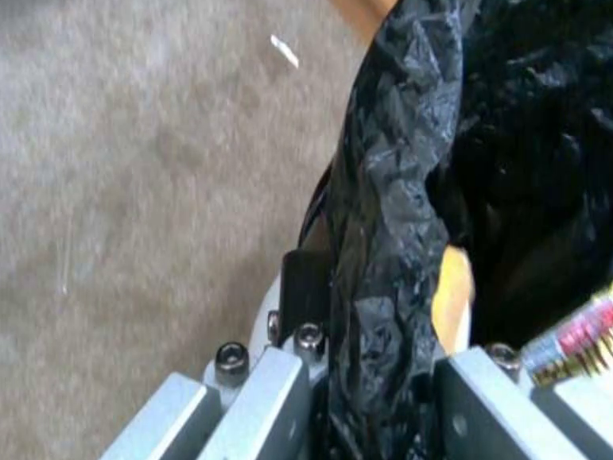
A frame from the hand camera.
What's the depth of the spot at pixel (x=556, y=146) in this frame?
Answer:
Depth: 203 mm.
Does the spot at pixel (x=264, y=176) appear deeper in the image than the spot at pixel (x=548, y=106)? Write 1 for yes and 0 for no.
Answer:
1
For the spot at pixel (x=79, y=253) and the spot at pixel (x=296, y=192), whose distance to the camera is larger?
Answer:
The spot at pixel (x=296, y=192), it's more distant.
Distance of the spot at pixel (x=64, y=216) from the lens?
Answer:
That's 366 mm.
